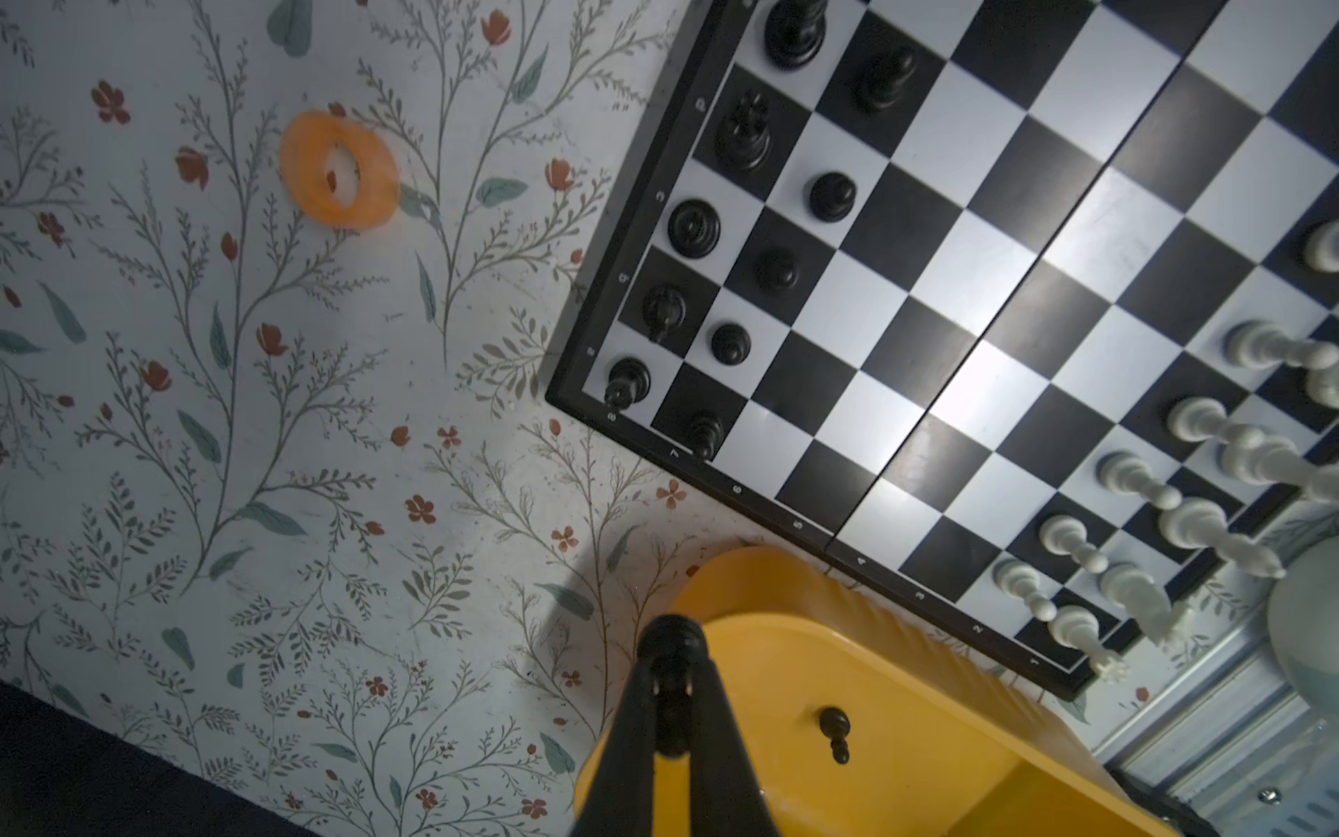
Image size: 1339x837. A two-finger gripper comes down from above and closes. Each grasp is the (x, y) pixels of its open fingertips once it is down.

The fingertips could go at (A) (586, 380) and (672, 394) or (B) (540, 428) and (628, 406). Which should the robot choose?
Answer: A

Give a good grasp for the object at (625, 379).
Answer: [[565, 384], [697, 385]]

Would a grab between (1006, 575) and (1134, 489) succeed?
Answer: No

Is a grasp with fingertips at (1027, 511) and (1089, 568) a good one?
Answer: Yes

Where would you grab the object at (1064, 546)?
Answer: [[996, 525], [1140, 543]]

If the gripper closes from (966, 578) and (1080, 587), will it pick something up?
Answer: Yes

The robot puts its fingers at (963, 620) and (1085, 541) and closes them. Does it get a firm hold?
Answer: No

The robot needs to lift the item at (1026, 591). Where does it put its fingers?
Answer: [[1014, 545], [1022, 621]]

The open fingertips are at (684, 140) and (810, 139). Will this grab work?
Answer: Yes

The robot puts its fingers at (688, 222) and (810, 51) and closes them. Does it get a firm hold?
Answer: No

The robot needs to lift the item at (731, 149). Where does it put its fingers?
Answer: [[695, 132], [799, 137]]

